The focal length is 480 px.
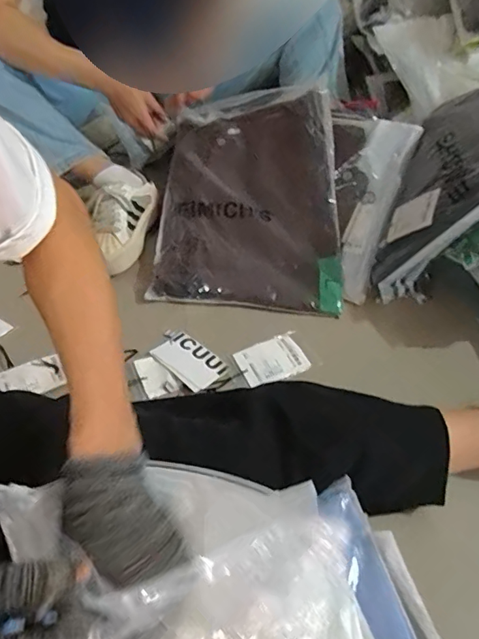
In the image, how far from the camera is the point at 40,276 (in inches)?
14.92

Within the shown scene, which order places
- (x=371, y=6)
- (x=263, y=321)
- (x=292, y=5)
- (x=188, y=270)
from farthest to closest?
(x=371, y=6)
(x=292, y=5)
(x=263, y=321)
(x=188, y=270)

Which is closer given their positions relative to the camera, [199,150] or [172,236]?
[172,236]

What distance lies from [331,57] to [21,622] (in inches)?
48.67

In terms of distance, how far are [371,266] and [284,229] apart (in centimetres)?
17.2

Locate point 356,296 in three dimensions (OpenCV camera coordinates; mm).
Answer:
(205, -39, 834)

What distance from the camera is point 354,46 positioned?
1263 mm

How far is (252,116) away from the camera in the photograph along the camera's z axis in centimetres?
100.6

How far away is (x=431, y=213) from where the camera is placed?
2.435 feet

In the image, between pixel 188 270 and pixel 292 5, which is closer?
pixel 188 270

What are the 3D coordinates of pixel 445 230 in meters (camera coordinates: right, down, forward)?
(0.307, -0.133, 0.711)

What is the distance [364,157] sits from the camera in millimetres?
899

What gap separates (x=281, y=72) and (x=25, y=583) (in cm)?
126.1

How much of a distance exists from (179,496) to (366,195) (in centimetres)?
70.7

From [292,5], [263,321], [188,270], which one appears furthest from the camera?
[292,5]

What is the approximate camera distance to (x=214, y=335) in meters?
0.911

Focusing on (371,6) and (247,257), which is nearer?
(247,257)

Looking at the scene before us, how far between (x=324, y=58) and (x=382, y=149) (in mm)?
395

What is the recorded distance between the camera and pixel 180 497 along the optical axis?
1.235 ft

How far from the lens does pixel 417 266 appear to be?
30.66 inches

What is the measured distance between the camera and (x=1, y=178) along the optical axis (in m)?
0.312

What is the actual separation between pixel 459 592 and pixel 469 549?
5.0cm

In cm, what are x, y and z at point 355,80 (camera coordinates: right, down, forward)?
(30.5, -63.1, 125.6)
